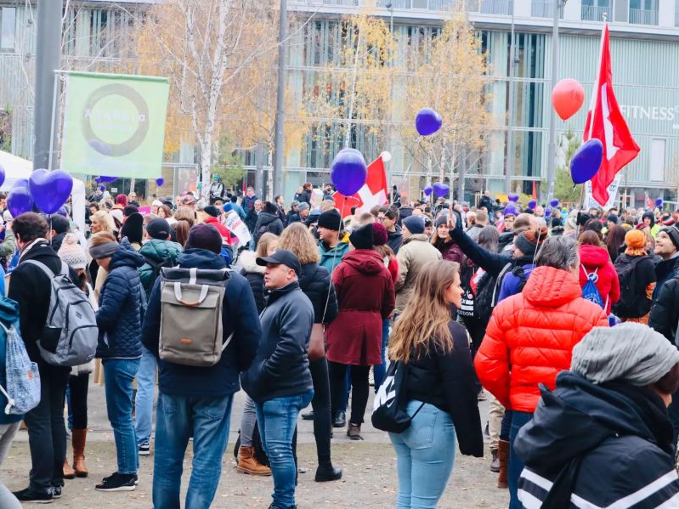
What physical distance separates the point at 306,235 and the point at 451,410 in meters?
2.54

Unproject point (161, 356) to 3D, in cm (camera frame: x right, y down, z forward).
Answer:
(-97, 56, 561)

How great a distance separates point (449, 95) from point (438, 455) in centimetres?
4376

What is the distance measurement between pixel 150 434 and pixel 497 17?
168ft

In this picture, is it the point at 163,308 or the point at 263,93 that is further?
the point at 263,93

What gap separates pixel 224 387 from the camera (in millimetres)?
5731

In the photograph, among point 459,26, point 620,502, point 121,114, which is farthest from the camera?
point 459,26

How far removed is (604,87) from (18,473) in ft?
19.7

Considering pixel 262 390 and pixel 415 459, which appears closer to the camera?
pixel 415 459

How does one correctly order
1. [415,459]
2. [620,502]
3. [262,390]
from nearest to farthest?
[620,502]
[415,459]
[262,390]

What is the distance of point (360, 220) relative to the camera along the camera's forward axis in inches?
403

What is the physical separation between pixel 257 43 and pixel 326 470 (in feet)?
93.2

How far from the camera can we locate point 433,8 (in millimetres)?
56754

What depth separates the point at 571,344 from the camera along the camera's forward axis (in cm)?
564

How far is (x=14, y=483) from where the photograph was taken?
7.19 m

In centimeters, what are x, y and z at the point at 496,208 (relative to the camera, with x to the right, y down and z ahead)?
(511, -149, 3356)

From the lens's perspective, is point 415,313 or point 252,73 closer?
point 415,313

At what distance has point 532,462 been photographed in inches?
120

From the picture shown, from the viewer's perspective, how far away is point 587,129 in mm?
9199

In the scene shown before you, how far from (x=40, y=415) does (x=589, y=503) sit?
14.9 ft

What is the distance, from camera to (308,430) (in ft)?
30.0

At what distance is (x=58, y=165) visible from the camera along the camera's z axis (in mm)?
15622

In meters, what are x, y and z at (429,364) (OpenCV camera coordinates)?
(0.46, 0.56, 5.31)
